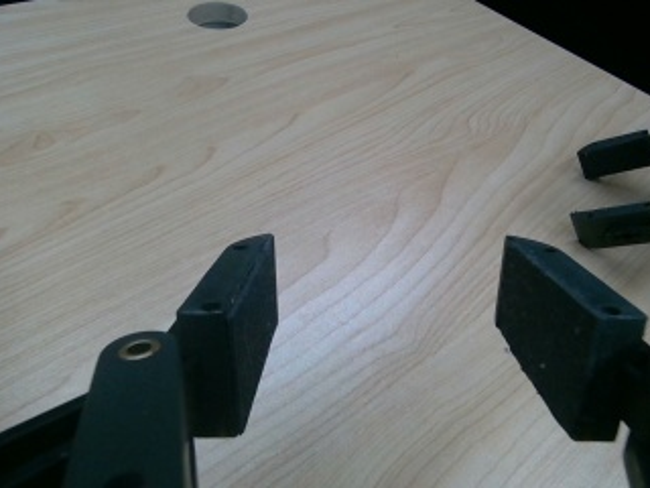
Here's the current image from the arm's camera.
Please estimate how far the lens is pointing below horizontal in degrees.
52
